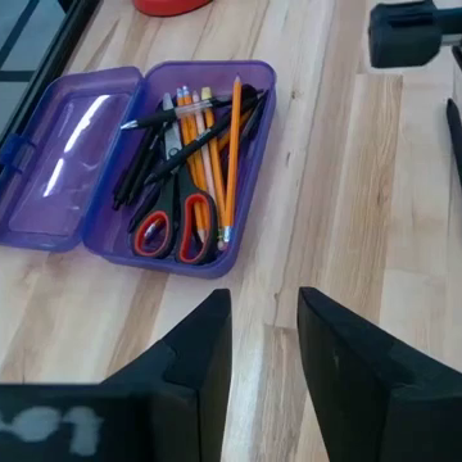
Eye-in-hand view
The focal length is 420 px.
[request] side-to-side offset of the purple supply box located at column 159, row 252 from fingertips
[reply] 6.9 centimeters left, roughly.
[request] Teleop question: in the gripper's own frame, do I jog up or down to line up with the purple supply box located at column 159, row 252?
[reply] Shift down.
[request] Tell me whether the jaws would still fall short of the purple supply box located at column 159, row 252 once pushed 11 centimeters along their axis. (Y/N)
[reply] Y
